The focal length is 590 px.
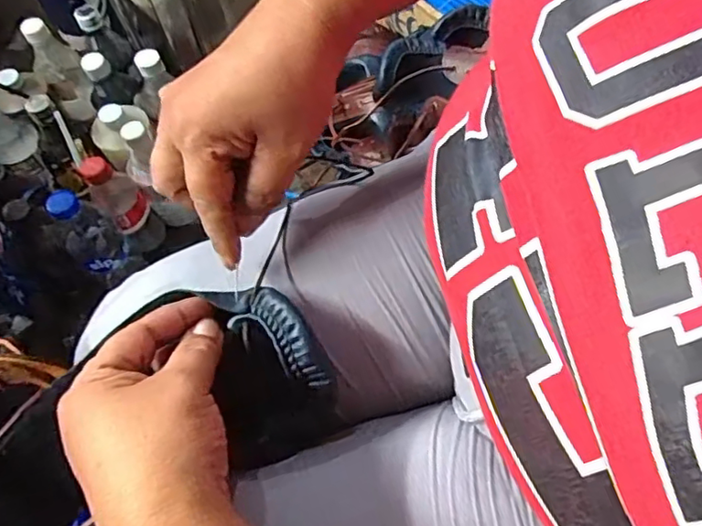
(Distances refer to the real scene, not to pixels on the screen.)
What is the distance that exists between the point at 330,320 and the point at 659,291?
0.21m

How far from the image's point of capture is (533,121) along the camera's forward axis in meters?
0.18

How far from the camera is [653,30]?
0.479 feet

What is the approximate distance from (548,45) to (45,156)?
0.74m

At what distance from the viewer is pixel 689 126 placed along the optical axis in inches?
5.68

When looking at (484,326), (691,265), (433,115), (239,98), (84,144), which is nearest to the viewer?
(691,265)

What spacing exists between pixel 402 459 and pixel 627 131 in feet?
0.70

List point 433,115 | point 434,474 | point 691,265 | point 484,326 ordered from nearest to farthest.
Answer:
point 691,265, point 484,326, point 434,474, point 433,115

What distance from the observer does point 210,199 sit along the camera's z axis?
0.959 ft

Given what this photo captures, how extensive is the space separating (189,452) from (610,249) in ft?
0.57

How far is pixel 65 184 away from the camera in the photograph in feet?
2.51

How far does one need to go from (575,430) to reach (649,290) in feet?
0.25

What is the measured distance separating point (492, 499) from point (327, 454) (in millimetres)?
92

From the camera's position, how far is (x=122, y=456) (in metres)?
0.23

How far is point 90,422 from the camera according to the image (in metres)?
0.25

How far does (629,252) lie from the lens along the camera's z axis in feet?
0.50

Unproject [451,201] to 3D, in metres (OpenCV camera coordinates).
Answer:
(0.044, -0.027, 0.253)

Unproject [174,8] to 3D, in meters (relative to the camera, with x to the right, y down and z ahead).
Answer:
(-0.250, -0.364, 0.834)

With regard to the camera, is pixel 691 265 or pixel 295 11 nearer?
pixel 691 265

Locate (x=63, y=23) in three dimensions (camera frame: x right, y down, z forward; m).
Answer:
(-0.414, -0.349, 0.861)

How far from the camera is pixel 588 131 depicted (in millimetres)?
163

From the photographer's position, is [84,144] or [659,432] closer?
[659,432]

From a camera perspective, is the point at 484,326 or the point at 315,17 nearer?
the point at 484,326
